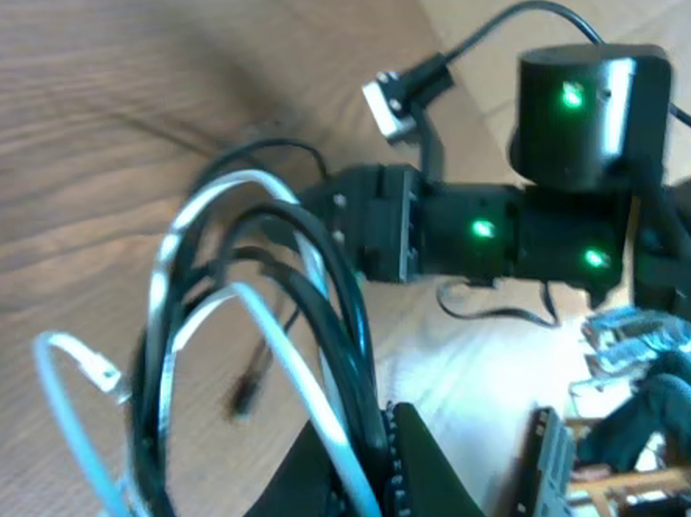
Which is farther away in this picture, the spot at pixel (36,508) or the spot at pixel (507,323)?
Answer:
spot at pixel (507,323)
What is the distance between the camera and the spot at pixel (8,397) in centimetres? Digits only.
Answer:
23.1
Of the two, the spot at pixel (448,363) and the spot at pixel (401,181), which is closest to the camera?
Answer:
spot at pixel (401,181)
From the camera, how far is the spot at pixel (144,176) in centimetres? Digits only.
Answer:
32.2
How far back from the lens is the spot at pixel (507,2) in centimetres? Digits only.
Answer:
75.6
